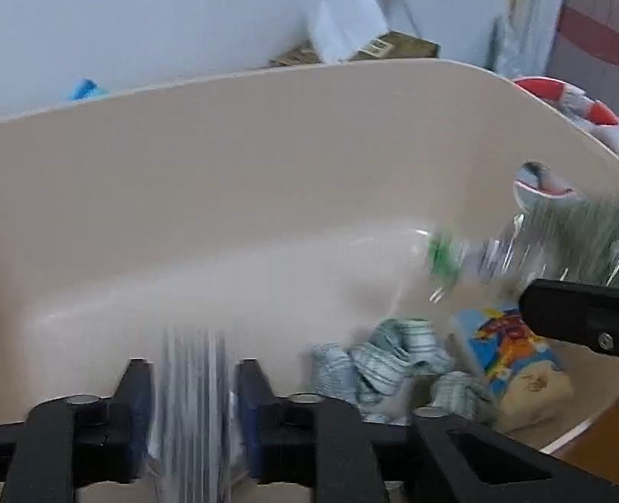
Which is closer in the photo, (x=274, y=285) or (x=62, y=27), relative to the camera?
(x=274, y=285)

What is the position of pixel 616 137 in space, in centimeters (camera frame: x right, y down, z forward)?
(32.2, -11.1, 51.9)

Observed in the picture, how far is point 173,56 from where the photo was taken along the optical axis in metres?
0.487

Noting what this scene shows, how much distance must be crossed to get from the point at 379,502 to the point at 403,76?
264 millimetres

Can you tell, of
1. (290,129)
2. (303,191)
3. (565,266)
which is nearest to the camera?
(565,266)

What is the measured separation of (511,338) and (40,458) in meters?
0.252

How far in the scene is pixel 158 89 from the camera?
24.1 cm

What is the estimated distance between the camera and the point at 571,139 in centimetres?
26.8

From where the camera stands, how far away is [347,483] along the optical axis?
76 mm

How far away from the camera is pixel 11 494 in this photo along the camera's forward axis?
0.064m

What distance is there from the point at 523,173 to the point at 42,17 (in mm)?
373

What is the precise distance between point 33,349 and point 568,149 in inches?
11.60

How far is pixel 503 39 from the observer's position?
69.5cm

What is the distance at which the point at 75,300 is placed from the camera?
0.939 feet

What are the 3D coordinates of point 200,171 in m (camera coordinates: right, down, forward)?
(-0.054, -0.040, 0.278)

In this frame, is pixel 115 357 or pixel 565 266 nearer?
pixel 565 266

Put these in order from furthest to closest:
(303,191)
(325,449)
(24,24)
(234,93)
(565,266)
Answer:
(24,24) > (303,191) > (234,93) > (565,266) > (325,449)

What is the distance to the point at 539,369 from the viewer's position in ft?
0.864

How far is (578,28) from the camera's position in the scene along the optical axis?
662mm

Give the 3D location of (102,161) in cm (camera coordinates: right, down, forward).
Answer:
(-9.5, -4.2, 24.9)

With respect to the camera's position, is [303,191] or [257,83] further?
[303,191]

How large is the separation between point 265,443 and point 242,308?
21.1 centimetres

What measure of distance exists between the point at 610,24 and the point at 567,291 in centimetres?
62.2
